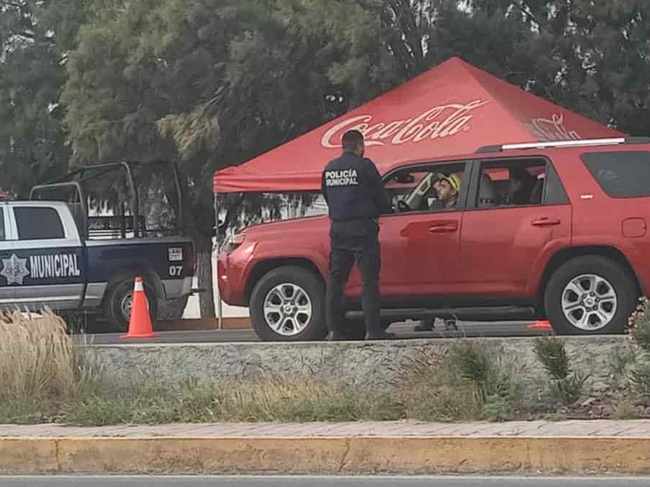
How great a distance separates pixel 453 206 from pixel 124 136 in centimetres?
1337

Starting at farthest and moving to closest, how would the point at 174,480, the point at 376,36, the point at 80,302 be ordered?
the point at 376,36 > the point at 80,302 > the point at 174,480

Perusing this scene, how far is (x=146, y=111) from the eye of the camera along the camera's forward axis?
86.8ft

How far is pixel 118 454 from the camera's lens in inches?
408

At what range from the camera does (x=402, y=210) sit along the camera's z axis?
547 inches

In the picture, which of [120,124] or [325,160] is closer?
[325,160]

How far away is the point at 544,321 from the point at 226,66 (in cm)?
1151

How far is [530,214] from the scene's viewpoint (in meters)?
13.3

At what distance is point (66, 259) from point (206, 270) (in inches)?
404

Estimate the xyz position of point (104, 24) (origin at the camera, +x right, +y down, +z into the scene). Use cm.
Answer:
(-375, -373, 2630)

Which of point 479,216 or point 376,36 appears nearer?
point 479,216

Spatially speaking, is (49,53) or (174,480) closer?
(174,480)

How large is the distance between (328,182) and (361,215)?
0.43 meters

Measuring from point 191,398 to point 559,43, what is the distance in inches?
650

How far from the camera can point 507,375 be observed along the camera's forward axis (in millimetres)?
11140

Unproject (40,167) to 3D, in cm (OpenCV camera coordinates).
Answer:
(-544, -146, 2953)

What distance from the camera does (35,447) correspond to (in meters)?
10.5

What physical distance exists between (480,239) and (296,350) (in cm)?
228

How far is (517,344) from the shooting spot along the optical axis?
11.4 metres

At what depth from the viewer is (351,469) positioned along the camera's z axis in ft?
32.6

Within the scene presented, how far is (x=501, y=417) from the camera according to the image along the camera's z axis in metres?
10.7

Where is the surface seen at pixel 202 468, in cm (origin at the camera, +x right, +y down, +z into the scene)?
(-81, 148, 1020)

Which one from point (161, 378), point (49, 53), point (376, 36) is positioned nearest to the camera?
point (161, 378)
